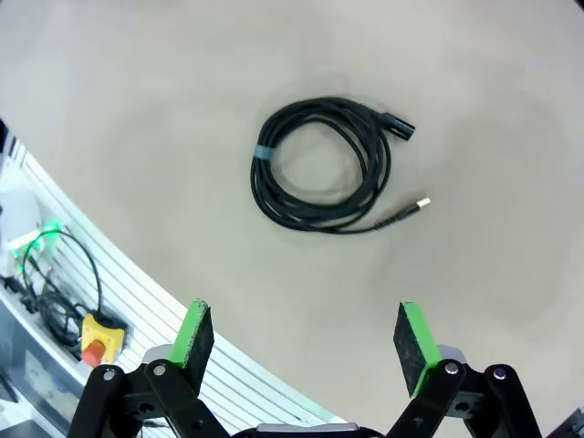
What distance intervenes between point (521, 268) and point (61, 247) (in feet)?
2.50

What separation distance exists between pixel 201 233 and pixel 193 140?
97 mm

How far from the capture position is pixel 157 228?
344 mm

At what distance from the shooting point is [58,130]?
333 mm

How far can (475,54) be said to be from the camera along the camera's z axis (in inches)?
10.20

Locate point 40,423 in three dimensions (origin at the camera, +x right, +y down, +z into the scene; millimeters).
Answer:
(-768, 603, 649)

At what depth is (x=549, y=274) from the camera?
0.30 meters

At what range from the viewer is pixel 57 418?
0.62 metres

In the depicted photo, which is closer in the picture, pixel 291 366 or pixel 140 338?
pixel 291 366

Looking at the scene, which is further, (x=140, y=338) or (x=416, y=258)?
(x=140, y=338)

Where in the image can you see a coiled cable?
(321, 168)

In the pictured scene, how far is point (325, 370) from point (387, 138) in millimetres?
263

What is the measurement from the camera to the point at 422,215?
304mm

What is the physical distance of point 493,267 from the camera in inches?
12.02

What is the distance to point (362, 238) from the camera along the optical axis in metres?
0.32

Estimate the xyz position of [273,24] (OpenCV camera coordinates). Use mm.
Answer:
(-19, -196, 279)

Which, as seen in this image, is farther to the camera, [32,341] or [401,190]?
[32,341]

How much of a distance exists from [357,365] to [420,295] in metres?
0.11

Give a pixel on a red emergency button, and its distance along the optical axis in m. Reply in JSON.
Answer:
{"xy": [99, 338], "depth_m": 0.511}
